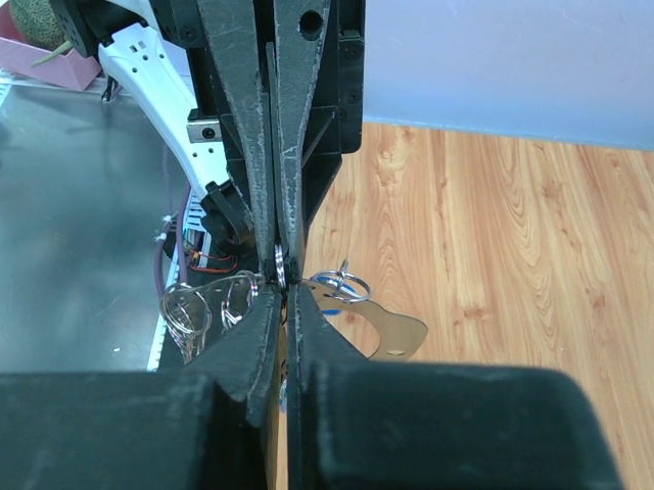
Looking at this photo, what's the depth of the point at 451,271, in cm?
About 64 centimetres.
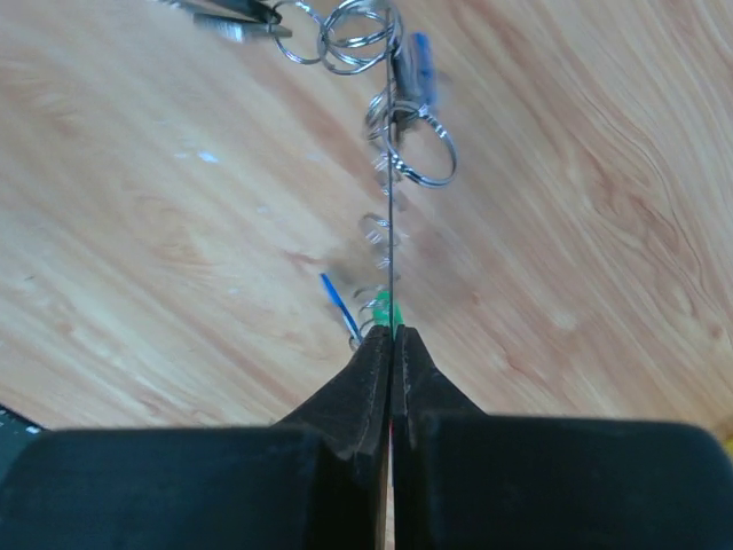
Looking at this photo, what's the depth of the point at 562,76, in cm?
About 25 centimetres.
